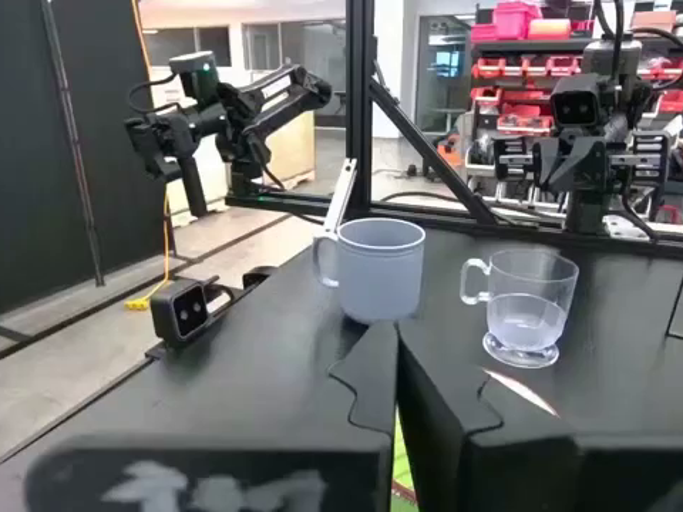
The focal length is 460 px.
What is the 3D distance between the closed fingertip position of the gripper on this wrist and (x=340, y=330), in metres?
0.356

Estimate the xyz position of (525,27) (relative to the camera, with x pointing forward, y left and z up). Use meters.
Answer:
(1.932, -0.773, 0.956)

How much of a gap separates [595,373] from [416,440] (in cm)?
37.5

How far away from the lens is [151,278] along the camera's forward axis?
2.633 metres

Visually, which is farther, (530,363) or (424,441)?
(530,363)

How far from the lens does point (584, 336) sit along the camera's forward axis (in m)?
0.443

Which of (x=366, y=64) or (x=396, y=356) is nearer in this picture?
(x=396, y=356)

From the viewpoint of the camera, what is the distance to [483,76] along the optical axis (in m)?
2.076

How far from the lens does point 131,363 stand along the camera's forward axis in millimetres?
1840

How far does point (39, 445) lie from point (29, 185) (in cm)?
227.0

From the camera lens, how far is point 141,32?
2.547 m

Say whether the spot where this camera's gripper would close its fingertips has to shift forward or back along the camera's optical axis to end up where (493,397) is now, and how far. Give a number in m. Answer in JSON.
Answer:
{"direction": "back", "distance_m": 0.043}

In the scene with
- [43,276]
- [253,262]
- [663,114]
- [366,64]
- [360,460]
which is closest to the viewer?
[360,460]

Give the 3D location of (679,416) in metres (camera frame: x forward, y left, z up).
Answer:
(0.338, -0.252, -0.119)

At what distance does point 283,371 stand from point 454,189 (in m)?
0.447

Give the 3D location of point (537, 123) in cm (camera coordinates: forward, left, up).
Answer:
(205.3, -87.1, 59.1)

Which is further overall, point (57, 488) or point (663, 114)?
point (663, 114)

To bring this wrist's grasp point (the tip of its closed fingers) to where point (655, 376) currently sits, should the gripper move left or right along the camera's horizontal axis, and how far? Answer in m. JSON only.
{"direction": "right", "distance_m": 0.253}

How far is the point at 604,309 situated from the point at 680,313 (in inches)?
3.04

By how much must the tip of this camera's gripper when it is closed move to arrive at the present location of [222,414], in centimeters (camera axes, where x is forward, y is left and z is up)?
(24.0, 10.1, -10.0)

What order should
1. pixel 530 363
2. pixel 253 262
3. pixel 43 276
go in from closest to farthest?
pixel 530 363, pixel 43 276, pixel 253 262

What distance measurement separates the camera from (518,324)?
39.6 cm

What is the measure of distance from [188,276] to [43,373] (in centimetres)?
95.7

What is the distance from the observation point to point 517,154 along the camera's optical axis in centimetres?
56.0

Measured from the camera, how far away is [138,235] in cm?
276.0

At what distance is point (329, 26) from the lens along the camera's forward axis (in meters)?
4.231

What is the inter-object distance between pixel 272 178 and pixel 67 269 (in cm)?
197.4
